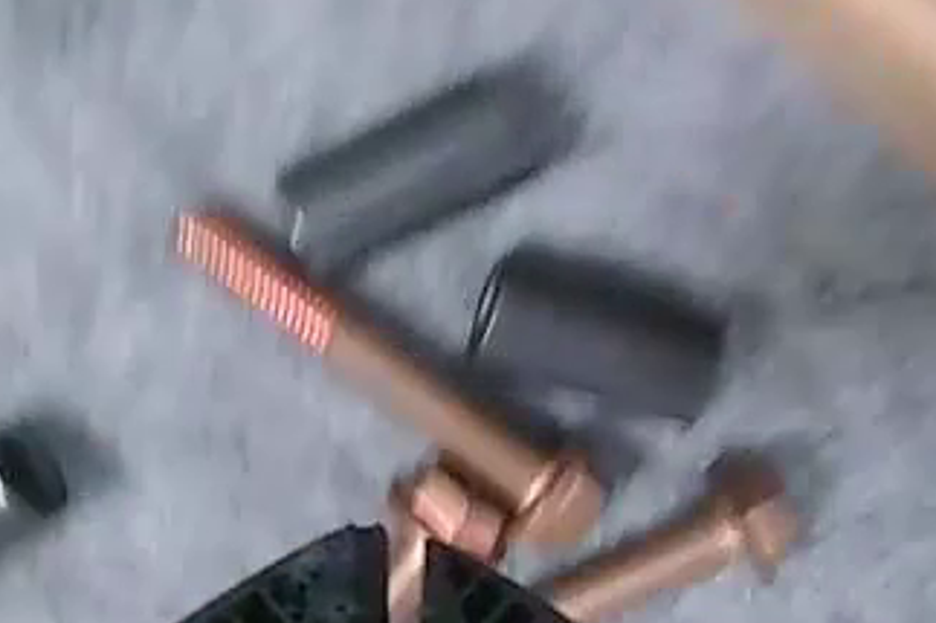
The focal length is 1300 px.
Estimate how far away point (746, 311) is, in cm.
20.0
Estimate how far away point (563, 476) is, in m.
0.19
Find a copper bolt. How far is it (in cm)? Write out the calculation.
Position in the image: (554, 494)
Opposite edges: (176, 238), (589, 526)
Apparent span = √((589 − 176)² + (526 − 238)²) = 504 px
Real span ≈ 7.3 cm
Depth = focal length × real span / apparent span = 1300 × 7.3 / 504 = 18.8 cm
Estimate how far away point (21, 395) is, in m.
0.20
